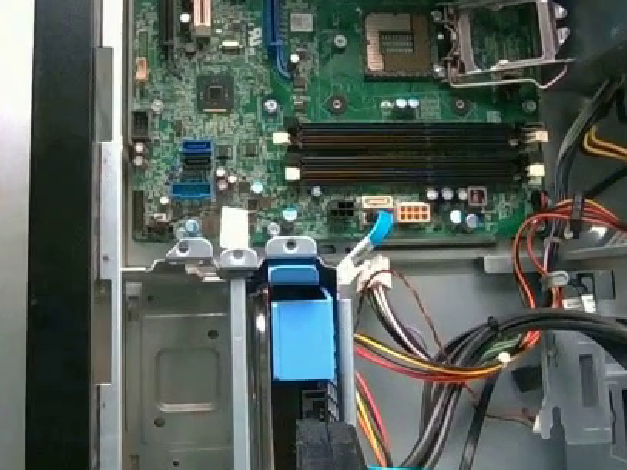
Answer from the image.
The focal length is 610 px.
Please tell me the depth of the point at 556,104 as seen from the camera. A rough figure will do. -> Maybe 39 centimeters.
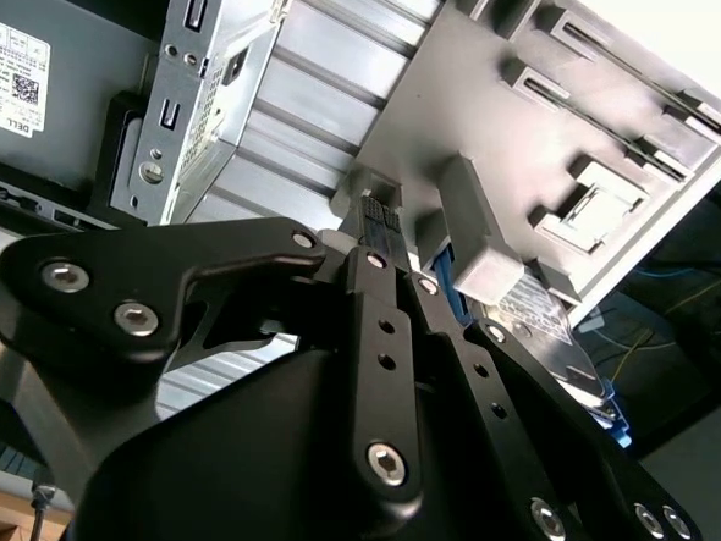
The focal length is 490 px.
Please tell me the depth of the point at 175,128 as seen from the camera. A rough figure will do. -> Maybe 18 centimeters.
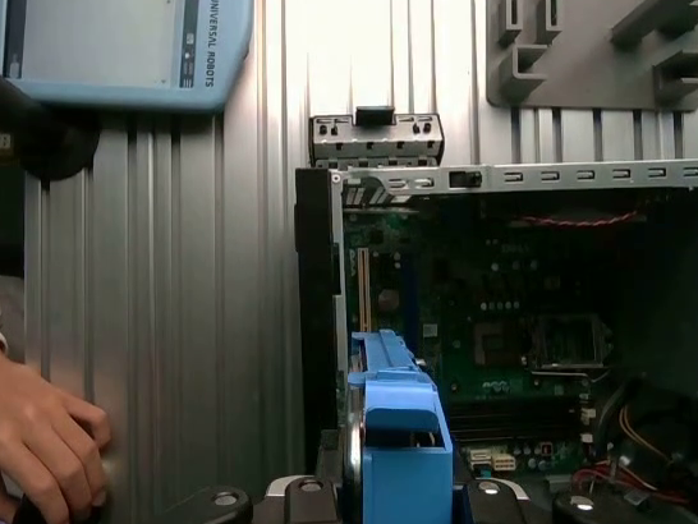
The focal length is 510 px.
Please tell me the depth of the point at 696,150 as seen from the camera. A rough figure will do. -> Maybe 48 centimeters.
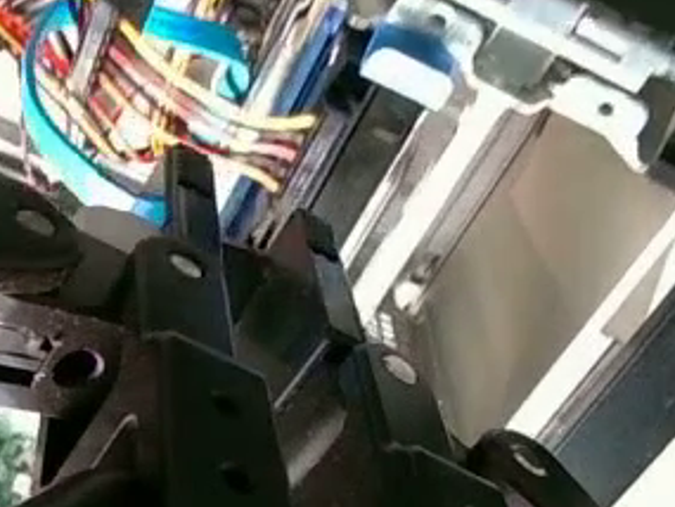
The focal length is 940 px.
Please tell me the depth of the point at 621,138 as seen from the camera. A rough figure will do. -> Maybe 19 centimeters.
